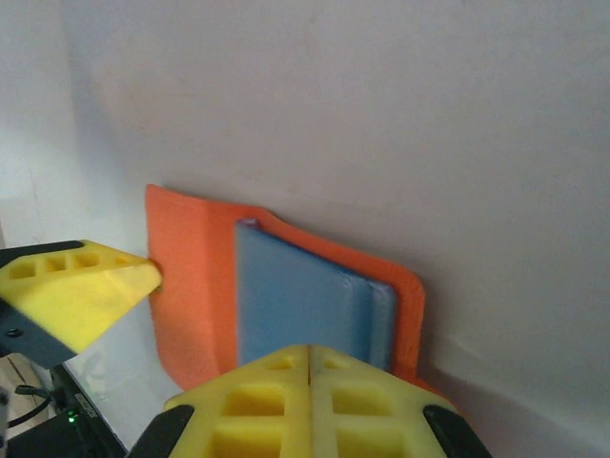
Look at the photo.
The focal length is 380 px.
Compute the depth of the point at <201, 45> in camera coordinates.
1. 14 centimetres
2. 46 centimetres
3. 8 centimetres
4. 26 centimetres
Answer:
1
Distance of the holder seen at <191, 267> from the lens?
1. 17 centimetres
2. 8 centimetres
3. 4 centimetres
Answer:
1
Estimate the distance that separates the holder seen at <191, 267> and the point at <135, 427>.
1. 21 centimetres
2. 12 centimetres
Answer:
1
